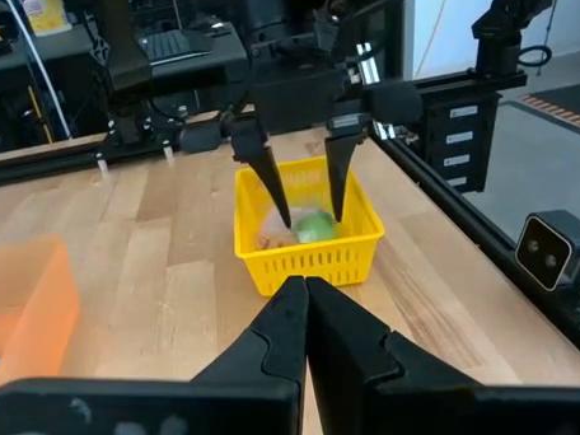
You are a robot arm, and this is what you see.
### From where this photo was taken, how far away is the bin at column 308, row 261? A rough figure will do. Spell it out.
Thirty-two centimetres

### depth check: the green block at column 314, row 227 beyond point column 51, row 359? Write 1 for yes and 0 for no.
1

### Give me the depth of point column 214, row 200. A rough figure will do. Spell it out.
Fifty-one centimetres

